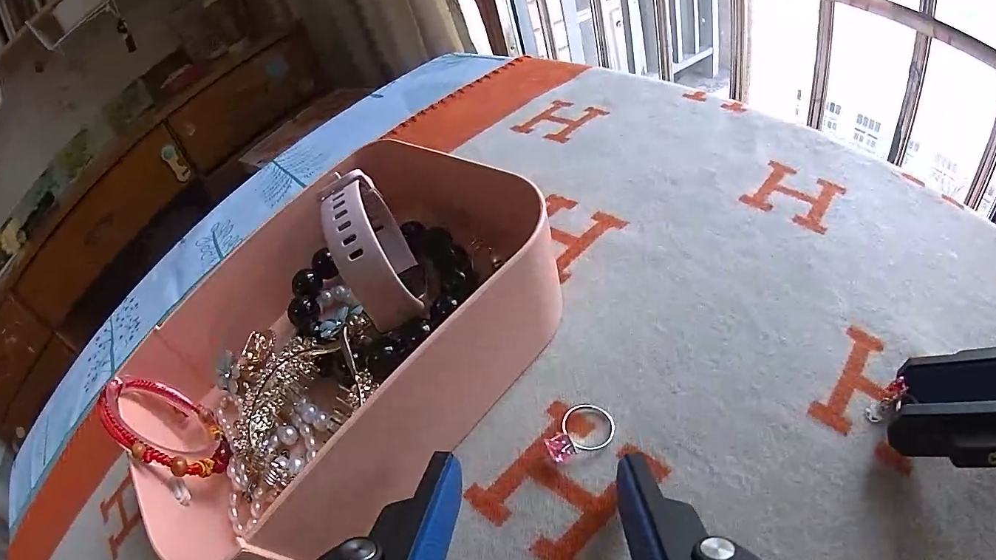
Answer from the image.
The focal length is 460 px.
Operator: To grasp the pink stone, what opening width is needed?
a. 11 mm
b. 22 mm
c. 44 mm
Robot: b
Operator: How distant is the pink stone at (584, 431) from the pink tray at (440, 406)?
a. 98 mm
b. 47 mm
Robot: b
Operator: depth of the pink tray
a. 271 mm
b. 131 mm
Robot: b
